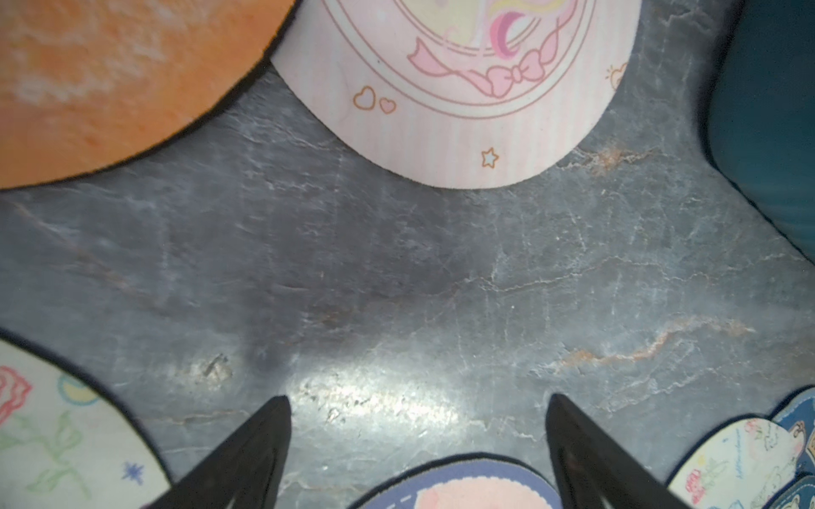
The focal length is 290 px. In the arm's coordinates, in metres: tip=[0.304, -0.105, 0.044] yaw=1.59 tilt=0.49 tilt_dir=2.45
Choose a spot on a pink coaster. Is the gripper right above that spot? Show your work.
Pink coaster: at (463, 110)
Going straight down, the gripper lands at: (386, 367)
Offset right in the picture ≈ 0.032 m
Offset up in the picture ≈ 0.101 m
Picture right, in the arm's axes = (cos(yaw), sin(yaw)) = (cos(1.59), sin(1.59)) = (-0.019, 1.000)
Picture up, in the arm's axes = (-sin(yaw), cos(yaw)) = (-1.000, -0.019)
Move = offset right × picture right + offset up × picture up = 0.032 × (-0.019, 1.000) + 0.101 × (-1.000, -0.019) = (-0.102, 0.030) m
Target = tip + move = (0.304, -0.105) + (-0.102, 0.030) = (0.202, -0.075) m
Length of the move = √((-0.102)² + 0.030²) = 0.106 m
Lined up (within 0.02 m)? 0.106 ≥ 0.02, so no
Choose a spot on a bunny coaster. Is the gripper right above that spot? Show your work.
Bunny coaster: at (463, 489)
Going straight down, the gripper lands at: (386, 367)
Offset right in the picture ≈ 0.039 m
Offset up in the picture ≈ -0.067 m
Picture right, in the arm's axes = (cos(yaw), sin(yaw)) = (cos(1.59), sin(1.59)) = (-0.019, 1.000)
Picture up, in the arm's axes = (-sin(yaw), cos(yaw)) = (-1.000, -0.019)
Move = offset right × picture right + offset up × picture up = 0.039 × (-0.019, 1.000) + (-0.067) × (-1.000, -0.019) = (0.066, 0.040) m
Target = tip + move = (0.304, -0.105) + (0.066, 0.040) = (0.370, -0.065) m
Length of the move = √(0.066² + 0.040²) = 0.077 m
Lined up (within 0.02 m)? 0.077 ≥ 0.02, so no
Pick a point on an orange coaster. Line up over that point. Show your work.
Orange coaster: at (111, 88)
Going straight down, the gripper lands at: (386, 367)
Offset right in the picture ≈ -0.082 m
Offset up in the picture ≈ 0.095 m
Picture right, in the arm's axes = (cos(yaw), sin(yaw)) = (cos(1.59), sin(1.59)) = (-0.019, 1.000)
Picture up, in the arm's axes = (-sin(yaw), cos(yaw)) = (-1.000, -0.019)
Move = offset right × picture right + offset up × picture up = -0.082 × (-0.019, 1.000) + 0.095 × (-1.000, -0.019) = (-0.093, -0.084) m
Target = tip + move = (0.304, -0.105) + (-0.093, -0.084) = (0.211, -0.189) m
Length of the move = √((-0.093)² + (-0.084)²) = 0.125 m
Already lined up (within 0.02 m)? 0.125 ≥ 0.02, so no
